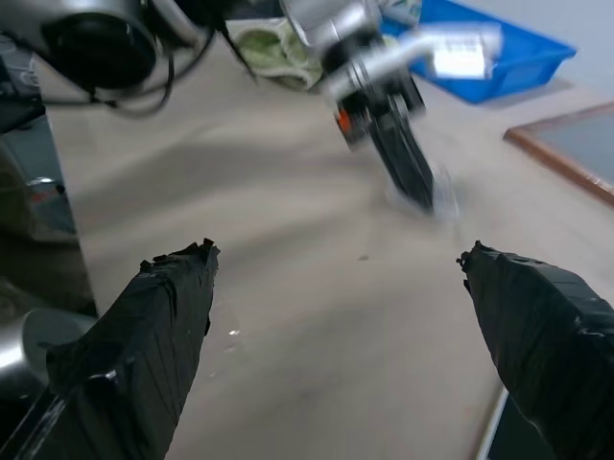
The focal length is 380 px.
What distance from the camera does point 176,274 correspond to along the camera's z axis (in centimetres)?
7.8

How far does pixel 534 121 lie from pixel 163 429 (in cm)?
55.5

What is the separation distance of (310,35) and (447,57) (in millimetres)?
93

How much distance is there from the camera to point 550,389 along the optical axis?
6.6 centimetres

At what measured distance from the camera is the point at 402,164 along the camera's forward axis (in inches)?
11.38

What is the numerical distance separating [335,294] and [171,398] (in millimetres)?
193

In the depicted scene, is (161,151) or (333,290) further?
(161,151)

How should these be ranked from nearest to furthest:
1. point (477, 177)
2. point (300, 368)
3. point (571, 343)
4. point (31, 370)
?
1. point (571, 343)
2. point (300, 368)
3. point (31, 370)
4. point (477, 177)

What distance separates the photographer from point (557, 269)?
75mm

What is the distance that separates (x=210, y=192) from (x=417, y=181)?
17.0 centimetres

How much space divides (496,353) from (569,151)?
0.420 meters

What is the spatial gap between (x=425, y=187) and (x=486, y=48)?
104mm

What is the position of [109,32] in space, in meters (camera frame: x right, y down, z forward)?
(-0.118, -0.121, 0.229)

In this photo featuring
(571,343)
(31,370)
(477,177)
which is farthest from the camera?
(477,177)

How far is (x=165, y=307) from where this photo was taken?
6.8 cm

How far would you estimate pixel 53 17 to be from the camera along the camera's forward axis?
219mm

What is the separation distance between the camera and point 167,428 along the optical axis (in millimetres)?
69

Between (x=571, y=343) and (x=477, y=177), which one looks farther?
(x=477, y=177)

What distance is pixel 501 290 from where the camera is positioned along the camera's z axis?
84mm

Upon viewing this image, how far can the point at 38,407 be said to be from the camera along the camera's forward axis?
52 mm

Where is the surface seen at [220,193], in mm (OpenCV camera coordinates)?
(-70, -31, 322)

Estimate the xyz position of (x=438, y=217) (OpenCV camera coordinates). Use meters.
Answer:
(0.115, -0.011, 0.321)

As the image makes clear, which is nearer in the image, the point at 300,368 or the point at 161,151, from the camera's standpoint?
the point at 300,368
